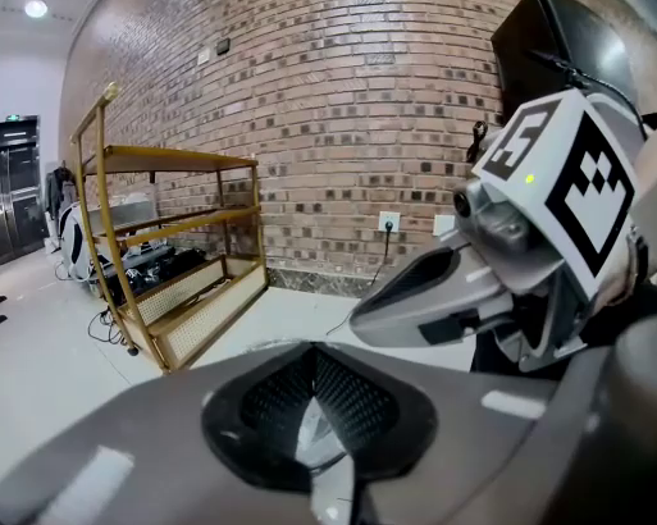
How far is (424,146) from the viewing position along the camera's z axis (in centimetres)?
68.2

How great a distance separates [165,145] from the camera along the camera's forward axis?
2.962ft

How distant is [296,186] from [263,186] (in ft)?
0.59

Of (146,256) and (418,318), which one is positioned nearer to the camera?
(418,318)

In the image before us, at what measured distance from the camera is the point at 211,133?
2.710 feet

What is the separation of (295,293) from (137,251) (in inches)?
44.11

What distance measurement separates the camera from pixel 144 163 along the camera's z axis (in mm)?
380

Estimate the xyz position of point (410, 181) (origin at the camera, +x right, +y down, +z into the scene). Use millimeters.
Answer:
(347, -334, 746)

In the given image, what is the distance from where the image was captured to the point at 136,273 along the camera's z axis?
2.627ft

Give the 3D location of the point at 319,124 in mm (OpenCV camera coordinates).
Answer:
(-28, -601, 729)

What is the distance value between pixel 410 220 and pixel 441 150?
323 millimetres

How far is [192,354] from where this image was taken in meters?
0.52

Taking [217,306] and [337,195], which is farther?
[337,195]

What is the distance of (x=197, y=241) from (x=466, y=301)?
1388mm

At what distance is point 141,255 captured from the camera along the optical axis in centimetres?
95.7

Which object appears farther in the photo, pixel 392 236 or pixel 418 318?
pixel 392 236

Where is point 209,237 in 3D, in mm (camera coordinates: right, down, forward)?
(-744, -152, 1069)

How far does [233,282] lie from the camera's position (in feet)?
2.38

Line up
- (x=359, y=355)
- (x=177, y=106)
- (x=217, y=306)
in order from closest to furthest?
(x=359, y=355) < (x=217, y=306) < (x=177, y=106)

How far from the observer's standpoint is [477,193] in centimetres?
10.5

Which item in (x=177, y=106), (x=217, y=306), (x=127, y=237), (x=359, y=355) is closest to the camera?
(x=359, y=355)

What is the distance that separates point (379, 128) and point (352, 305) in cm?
79.5

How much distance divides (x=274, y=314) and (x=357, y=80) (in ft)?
3.59
